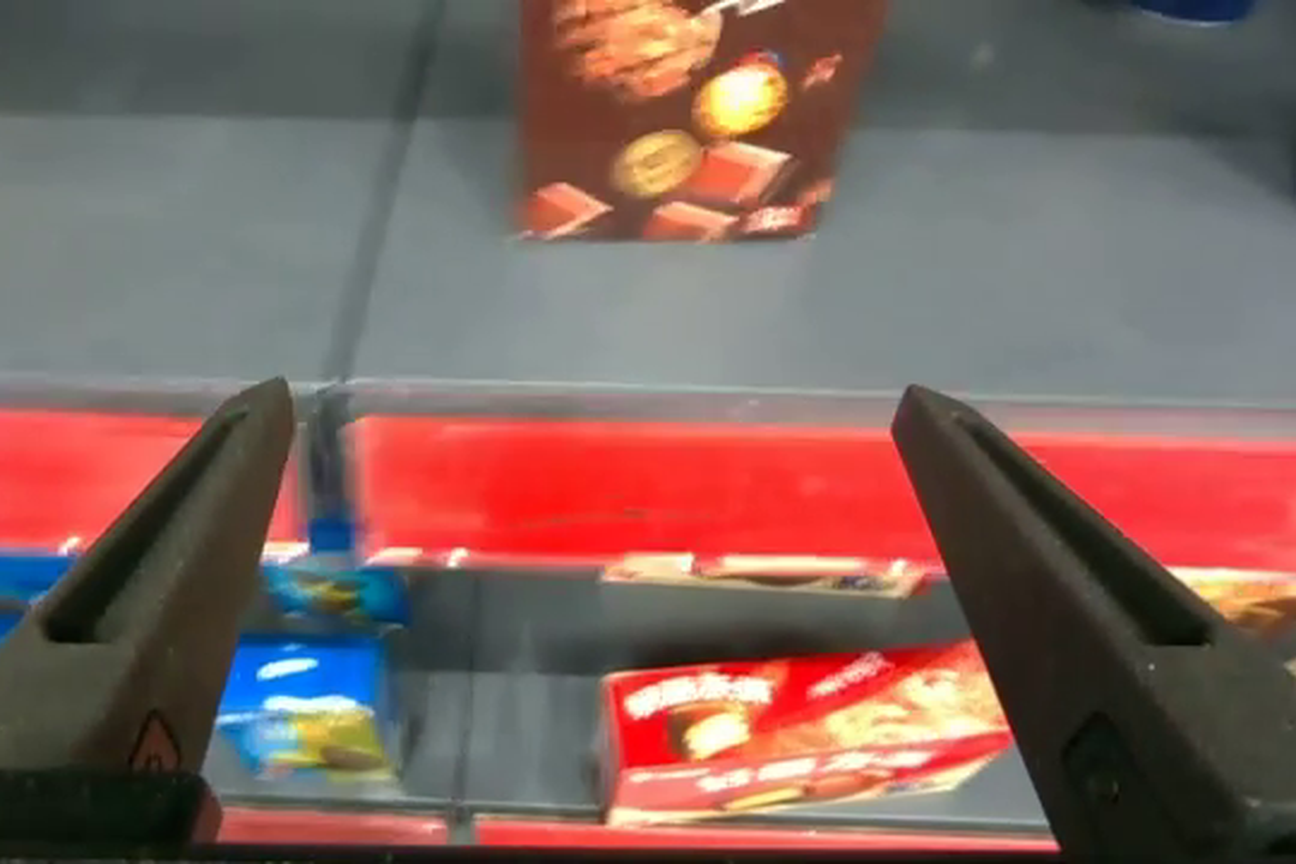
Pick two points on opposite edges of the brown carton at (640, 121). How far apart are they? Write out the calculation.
True size ≈ 8.9 cm
Endpoints: (519, 121), (848, 121)
Size in the image = 848 - 519 = 329 px
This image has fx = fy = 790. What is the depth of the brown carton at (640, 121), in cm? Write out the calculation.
Depth = focal length · true size / size in the image = 790 · 8.9 / 329 = 21.4 cm
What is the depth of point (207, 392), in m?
0.203
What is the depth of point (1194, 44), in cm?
32.1
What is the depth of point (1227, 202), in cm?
25.6
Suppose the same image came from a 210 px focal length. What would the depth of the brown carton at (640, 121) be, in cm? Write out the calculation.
Depth = focal length · true size / size in the image = 210 · 8.9 / 329 = 5.7 cm
